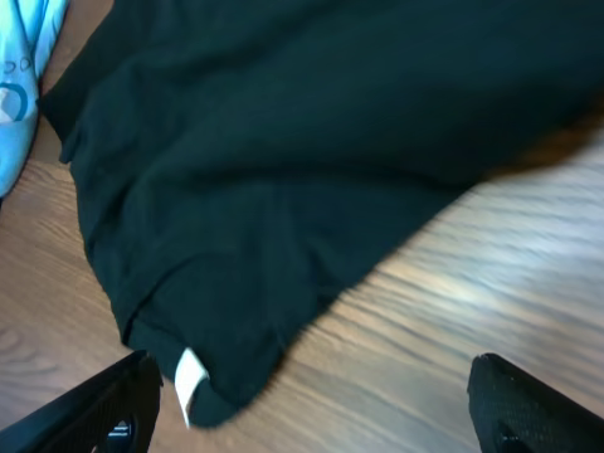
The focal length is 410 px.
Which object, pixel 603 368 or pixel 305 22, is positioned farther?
pixel 305 22

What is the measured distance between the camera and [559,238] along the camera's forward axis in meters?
0.181

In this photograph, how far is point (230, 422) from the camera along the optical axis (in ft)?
0.825

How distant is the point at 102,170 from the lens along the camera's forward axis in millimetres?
314

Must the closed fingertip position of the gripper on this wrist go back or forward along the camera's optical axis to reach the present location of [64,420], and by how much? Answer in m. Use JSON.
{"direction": "back", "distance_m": 0.032}

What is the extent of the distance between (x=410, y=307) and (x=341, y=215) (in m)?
0.062

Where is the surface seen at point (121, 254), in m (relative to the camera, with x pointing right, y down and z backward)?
(-0.137, 0.022, -0.314)

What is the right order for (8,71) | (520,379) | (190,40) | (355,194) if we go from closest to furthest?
1. (520,379)
2. (355,194)
3. (190,40)
4. (8,71)

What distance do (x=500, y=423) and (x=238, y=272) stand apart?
0.196 meters

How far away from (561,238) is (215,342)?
0.200 metres

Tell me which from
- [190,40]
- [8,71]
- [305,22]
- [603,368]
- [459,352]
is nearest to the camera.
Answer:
[603,368]

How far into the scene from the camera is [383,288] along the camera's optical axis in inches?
8.58

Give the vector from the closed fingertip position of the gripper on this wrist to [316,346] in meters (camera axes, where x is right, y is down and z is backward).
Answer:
(0.006, 0.034, -0.136)

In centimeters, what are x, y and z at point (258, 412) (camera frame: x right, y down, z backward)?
(-2.6, 11.0, -24.3)

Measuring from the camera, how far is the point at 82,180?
32.9 centimetres

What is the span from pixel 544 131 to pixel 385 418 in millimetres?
159

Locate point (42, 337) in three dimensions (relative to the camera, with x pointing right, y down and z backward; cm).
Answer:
(-22.7, 9.7, -36.1)

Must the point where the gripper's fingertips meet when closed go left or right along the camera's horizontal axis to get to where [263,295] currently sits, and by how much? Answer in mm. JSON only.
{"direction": "left", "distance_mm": 25}

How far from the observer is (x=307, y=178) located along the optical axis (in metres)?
0.238

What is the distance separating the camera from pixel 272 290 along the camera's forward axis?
9.65 inches

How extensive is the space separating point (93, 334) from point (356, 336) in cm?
22.4

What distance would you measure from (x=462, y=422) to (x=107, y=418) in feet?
0.556

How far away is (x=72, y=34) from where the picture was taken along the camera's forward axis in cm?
41.9

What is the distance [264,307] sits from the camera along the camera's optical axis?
245 millimetres

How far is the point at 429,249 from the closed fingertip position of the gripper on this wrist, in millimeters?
132

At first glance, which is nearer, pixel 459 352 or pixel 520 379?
pixel 520 379

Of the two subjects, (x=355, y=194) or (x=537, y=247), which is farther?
(x=355, y=194)
